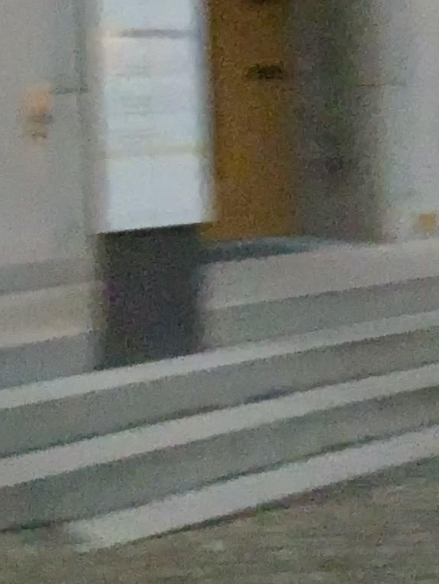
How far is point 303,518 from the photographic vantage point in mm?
4224

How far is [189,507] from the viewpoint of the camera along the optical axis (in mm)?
4242

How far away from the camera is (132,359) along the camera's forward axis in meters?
4.98

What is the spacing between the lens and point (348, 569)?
3.79m

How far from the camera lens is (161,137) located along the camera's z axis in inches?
195

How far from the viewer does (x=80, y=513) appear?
13.5 feet

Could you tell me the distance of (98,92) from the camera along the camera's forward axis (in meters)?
4.74
